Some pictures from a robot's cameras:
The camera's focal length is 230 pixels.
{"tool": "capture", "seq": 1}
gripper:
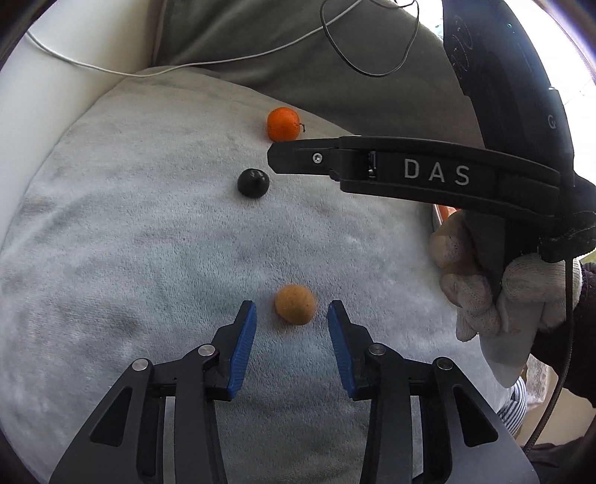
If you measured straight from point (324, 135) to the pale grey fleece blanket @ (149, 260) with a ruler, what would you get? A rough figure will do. 22 cm.
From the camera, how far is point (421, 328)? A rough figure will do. 19 cm.
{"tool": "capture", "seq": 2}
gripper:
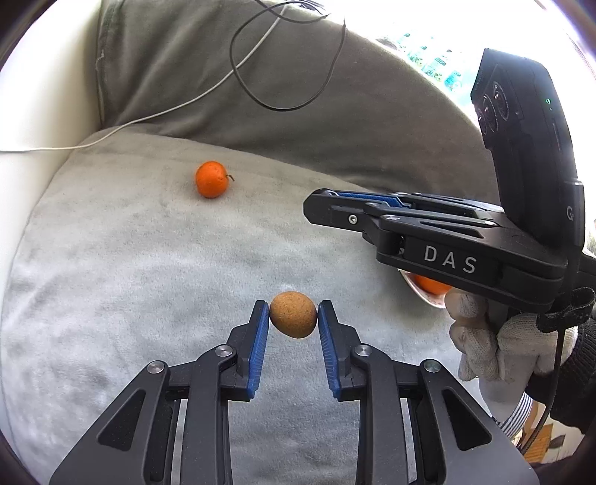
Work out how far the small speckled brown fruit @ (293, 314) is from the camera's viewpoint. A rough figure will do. 12 cm.
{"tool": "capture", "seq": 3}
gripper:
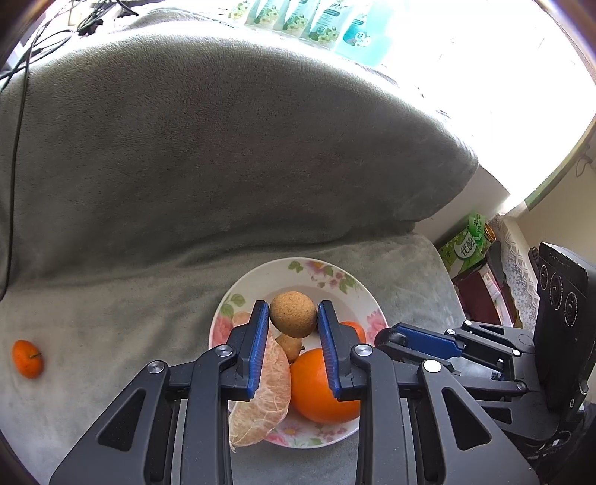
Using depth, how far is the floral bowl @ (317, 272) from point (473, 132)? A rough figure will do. 190 cm.
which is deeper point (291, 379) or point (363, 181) Point (363, 181).
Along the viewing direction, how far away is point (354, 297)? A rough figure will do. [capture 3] 23 cm.
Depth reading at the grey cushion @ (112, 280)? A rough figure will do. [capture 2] 15 cm.
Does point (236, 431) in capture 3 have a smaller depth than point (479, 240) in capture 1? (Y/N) N.
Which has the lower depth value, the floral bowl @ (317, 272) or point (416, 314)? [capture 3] The floral bowl @ (317, 272).
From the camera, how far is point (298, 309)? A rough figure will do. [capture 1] 14 cm.
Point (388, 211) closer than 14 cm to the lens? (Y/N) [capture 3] N.
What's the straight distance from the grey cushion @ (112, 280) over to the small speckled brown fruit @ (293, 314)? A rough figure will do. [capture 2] 15 cm.
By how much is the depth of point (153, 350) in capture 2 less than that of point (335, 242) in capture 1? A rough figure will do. 5 cm.
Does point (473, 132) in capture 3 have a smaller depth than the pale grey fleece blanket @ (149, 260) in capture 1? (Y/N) N.
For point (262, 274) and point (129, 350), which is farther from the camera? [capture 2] Point (262, 274).
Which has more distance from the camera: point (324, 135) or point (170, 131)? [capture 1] Point (324, 135).
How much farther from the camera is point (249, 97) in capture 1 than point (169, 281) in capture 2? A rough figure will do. 5 cm.
